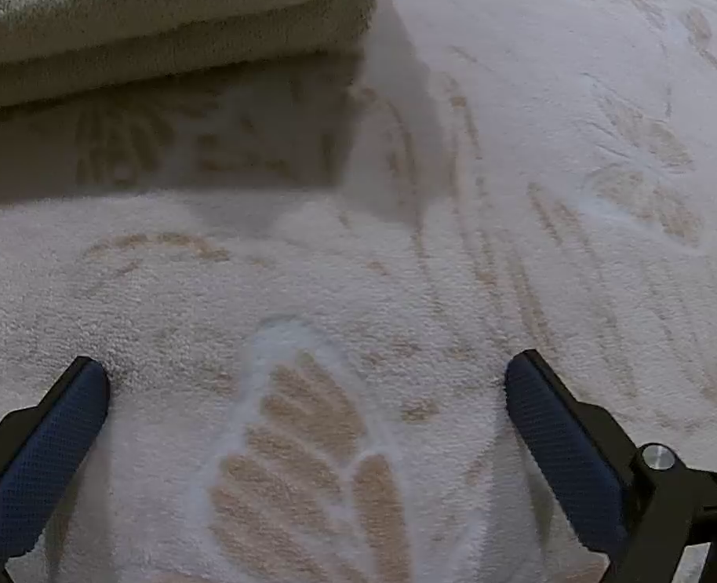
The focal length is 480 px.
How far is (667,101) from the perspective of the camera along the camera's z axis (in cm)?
17.3

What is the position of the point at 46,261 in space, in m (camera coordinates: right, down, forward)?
(-0.083, -0.006, 0.111)

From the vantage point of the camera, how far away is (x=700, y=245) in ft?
0.47

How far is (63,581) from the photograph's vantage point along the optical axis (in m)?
0.08

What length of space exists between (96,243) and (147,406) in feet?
0.15

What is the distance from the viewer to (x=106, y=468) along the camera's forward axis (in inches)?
3.78

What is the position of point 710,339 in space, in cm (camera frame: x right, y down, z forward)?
(11.7, 2.1, 13.0)

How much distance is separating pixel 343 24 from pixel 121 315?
0.356 ft

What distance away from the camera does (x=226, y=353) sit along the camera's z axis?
0.362 feet

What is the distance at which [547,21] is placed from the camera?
18.1 cm

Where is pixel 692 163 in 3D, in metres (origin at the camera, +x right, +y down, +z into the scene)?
(0.138, -0.045, 0.160)

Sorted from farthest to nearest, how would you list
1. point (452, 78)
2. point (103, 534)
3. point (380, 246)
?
point (452, 78), point (380, 246), point (103, 534)

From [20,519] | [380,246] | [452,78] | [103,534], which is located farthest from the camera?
[452,78]

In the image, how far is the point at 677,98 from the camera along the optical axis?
0.17 m

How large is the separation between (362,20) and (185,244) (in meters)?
0.09

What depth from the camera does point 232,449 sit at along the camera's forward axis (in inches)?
4.04

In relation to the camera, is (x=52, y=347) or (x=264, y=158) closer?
(x=52, y=347)

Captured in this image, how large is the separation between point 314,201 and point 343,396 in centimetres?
5.3

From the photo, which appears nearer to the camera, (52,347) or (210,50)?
(52,347)

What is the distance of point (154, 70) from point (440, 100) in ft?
0.31

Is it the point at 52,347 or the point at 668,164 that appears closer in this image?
the point at 52,347

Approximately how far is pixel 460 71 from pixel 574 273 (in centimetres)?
8.1

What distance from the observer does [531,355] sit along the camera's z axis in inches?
4.34
